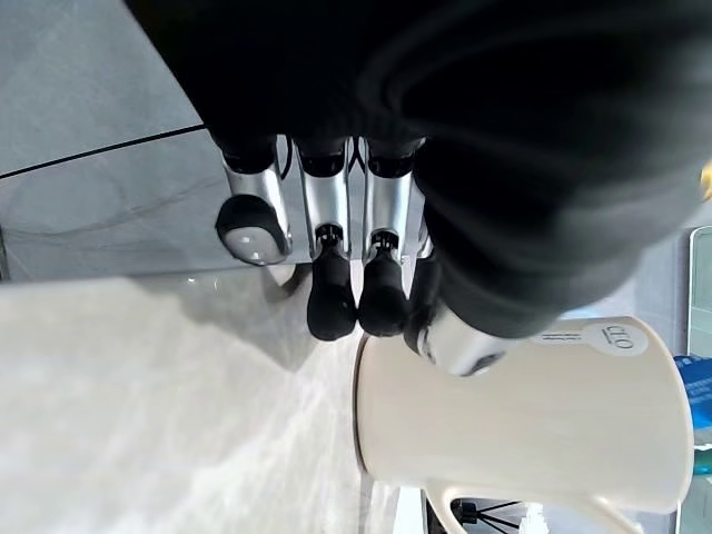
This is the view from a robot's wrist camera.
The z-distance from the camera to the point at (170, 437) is 60 millimeters.
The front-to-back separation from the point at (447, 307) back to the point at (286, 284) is 29 millimeters.
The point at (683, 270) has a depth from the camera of 387 millimeters.
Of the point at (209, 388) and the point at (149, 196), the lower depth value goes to the point at (209, 388).
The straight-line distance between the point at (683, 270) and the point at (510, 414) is 385 millimeters.
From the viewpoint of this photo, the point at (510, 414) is 155 millimeters away.
